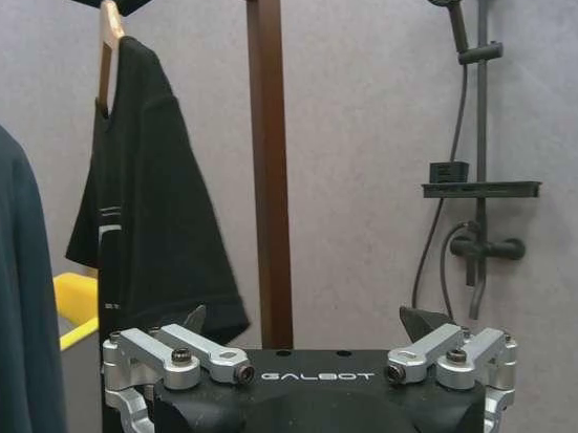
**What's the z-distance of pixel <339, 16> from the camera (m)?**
1.441

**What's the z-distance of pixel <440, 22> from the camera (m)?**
1.219

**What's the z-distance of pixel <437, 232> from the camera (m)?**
1.257

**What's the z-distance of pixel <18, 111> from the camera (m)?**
2.071

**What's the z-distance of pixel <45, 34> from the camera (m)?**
2.155

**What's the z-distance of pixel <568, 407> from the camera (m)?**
1.081

